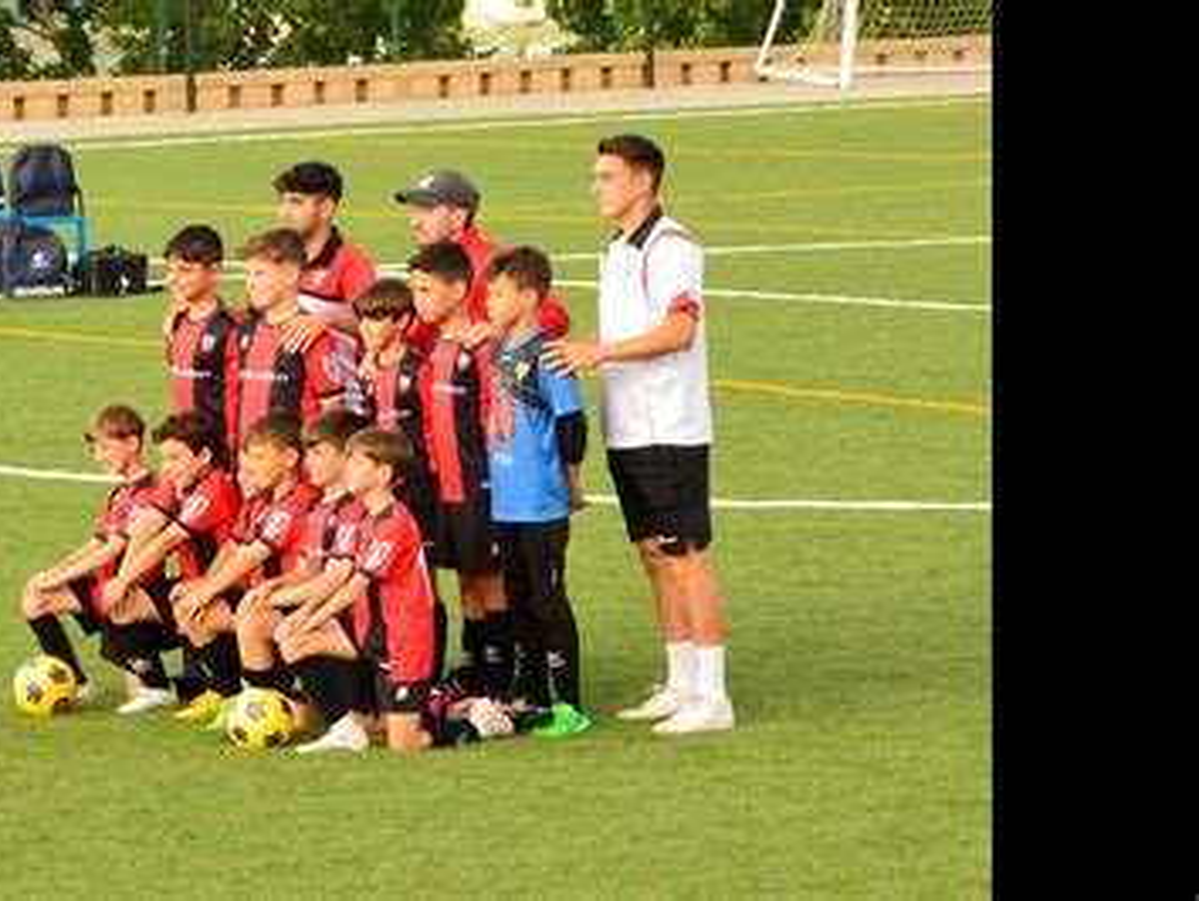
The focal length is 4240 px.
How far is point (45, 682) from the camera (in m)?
14.461
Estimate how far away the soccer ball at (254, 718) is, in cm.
1368.8
